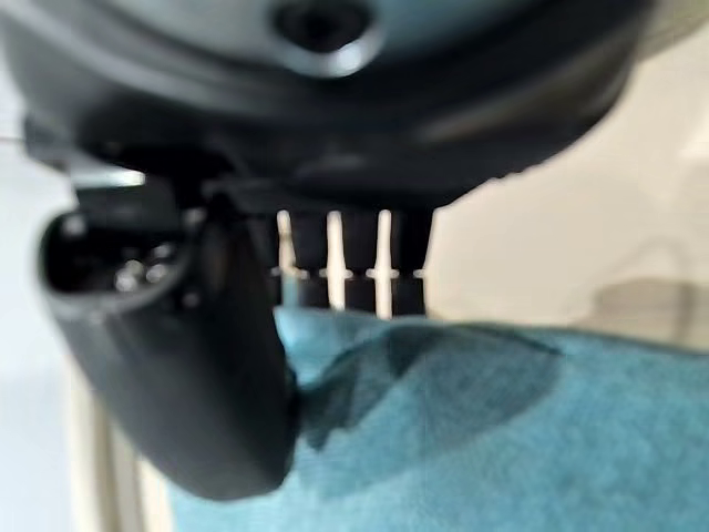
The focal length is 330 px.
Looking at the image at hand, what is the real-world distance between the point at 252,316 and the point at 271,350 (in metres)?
0.012

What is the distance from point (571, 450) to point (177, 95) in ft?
0.345

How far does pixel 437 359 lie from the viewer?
98mm

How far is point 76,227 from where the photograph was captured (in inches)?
2.52

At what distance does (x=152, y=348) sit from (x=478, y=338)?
8.4cm

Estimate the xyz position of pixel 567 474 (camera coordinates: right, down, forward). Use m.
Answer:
(0.049, 0.045, 0.077)

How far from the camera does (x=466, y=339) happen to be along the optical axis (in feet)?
0.330

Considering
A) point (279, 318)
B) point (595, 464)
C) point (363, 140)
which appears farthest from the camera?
point (279, 318)

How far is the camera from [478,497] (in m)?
0.082

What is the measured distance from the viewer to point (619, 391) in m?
0.082

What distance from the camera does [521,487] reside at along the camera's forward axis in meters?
0.080

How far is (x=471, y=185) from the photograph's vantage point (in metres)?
0.070

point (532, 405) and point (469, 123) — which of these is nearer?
point (469, 123)

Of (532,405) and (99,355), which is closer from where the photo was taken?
(99,355)

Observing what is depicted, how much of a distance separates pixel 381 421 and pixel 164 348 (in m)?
0.057

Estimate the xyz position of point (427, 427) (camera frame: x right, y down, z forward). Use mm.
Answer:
(20, 40, 90)

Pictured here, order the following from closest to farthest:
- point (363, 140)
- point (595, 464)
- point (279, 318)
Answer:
point (363, 140), point (595, 464), point (279, 318)

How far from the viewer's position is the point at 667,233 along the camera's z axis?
26.0 centimetres

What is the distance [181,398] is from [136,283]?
0.97 inches

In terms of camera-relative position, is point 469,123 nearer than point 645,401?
Yes

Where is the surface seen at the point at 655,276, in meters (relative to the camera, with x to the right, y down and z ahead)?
(0.247, -0.001, 0.273)

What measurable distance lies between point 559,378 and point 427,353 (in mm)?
35

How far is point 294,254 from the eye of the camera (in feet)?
0.450
